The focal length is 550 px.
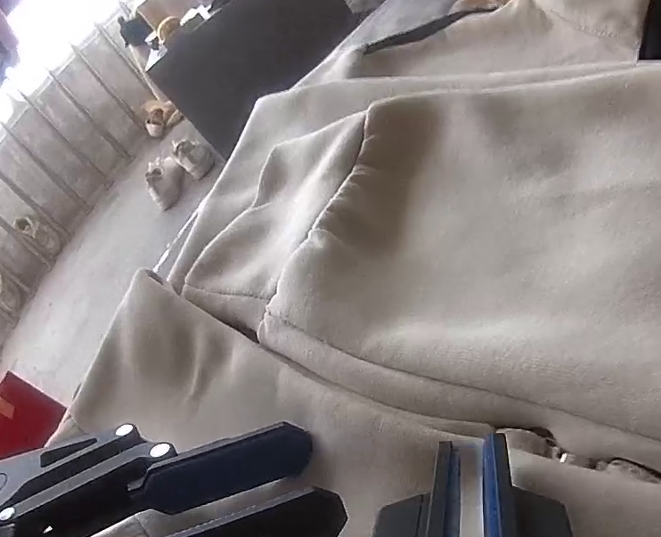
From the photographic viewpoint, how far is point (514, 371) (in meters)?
0.132

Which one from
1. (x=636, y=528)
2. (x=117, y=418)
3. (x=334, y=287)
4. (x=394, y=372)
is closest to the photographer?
(x=636, y=528)

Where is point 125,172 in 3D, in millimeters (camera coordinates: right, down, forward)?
(-951, -442, 2360)

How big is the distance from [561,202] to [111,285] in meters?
1.717

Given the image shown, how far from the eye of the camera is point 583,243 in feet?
0.522

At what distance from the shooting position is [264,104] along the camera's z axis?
347mm

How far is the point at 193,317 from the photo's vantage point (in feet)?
0.761

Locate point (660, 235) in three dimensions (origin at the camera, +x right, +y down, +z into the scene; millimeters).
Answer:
(98, -12, 143)

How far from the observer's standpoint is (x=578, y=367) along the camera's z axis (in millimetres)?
123

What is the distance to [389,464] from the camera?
0.483 feet

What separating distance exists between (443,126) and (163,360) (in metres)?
0.159

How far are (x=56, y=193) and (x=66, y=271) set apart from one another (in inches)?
16.38

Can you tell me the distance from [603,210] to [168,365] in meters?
0.187

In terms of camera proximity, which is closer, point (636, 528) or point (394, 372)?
point (636, 528)

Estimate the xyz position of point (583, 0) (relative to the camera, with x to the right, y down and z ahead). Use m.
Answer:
(0.114, -0.135, 0.224)

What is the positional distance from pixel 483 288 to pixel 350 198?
7.5 centimetres

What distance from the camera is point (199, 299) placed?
240 millimetres

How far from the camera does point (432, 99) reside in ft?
0.773

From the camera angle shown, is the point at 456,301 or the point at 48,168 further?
the point at 48,168

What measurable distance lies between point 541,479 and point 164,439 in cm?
16.0

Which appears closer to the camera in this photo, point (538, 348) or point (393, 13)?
point (538, 348)

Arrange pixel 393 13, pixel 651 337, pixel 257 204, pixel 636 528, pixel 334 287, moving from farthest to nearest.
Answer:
pixel 393 13, pixel 257 204, pixel 334 287, pixel 651 337, pixel 636 528

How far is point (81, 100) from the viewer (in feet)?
7.358
